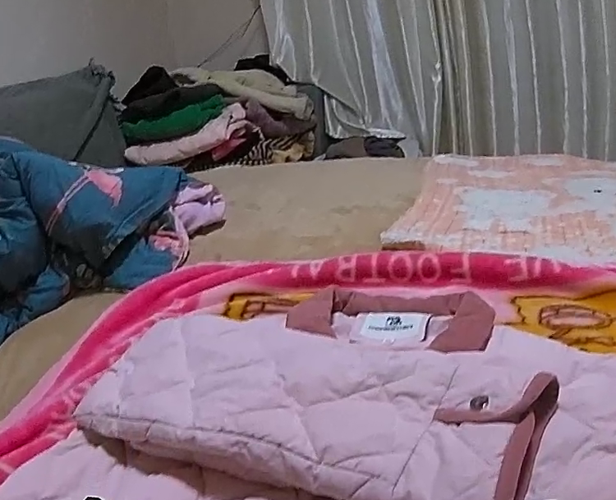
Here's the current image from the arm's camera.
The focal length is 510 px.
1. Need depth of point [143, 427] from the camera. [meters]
about 0.388 m
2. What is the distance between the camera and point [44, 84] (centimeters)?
about 194.3 cm
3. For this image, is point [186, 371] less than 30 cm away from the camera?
no
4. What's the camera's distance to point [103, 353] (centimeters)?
about 67.9 cm
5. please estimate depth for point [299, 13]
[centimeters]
about 266.2 cm
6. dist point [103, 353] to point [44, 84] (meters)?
about 1.785 m
